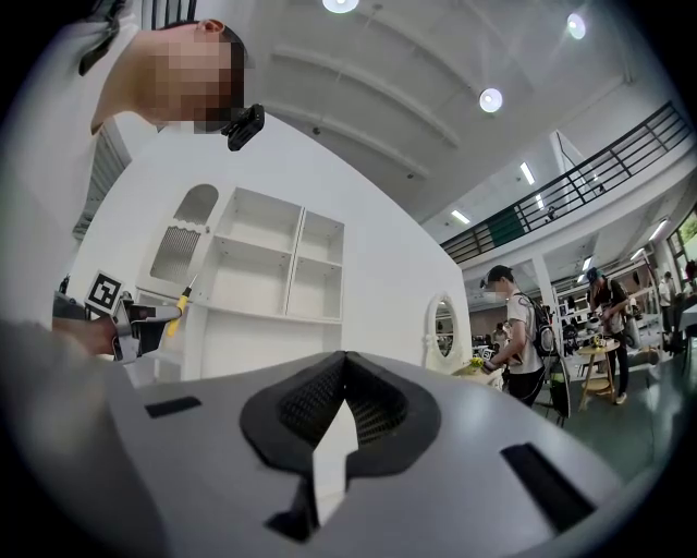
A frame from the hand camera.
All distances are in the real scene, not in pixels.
The spot at x=358, y=165 and the spot at x=320, y=325 sit about 4.68 meters from each other.
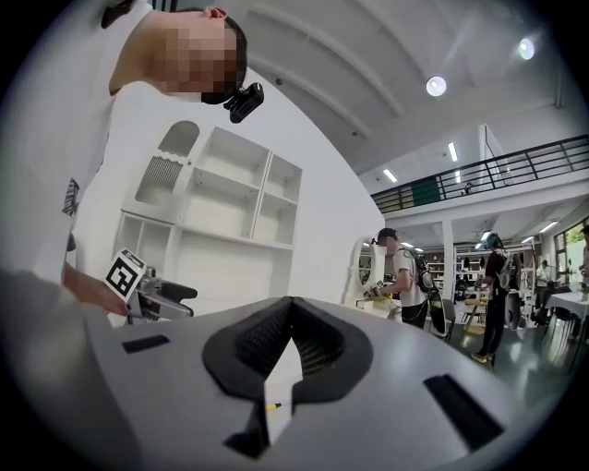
The spot at x=331, y=193 and the spot at x=207, y=226 sit about 1.25 meters from each other.
